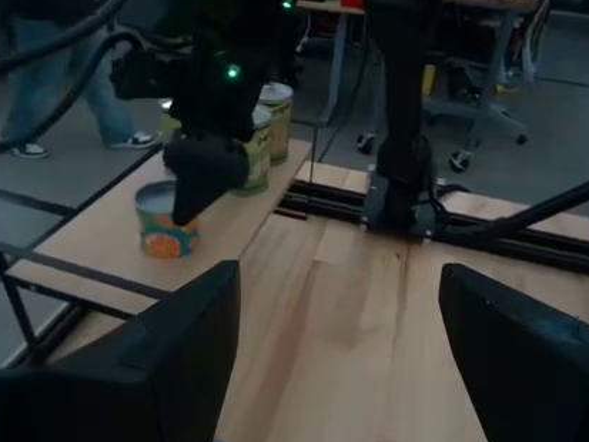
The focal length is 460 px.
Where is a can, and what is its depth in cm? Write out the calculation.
Location: (170, 240)
Edges: (162, 181), (172, 256)
Size in pixels = √((172 - 162)² + (256 - 181)²) = 76 px
True size ≈ 7.8 cm
Distance = focal length × true size / size in pixels = 460 × 7.8 / 76 = 47.2 cm
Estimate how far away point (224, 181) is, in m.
0.328
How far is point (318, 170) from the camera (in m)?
0.941
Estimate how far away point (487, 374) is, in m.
0.086
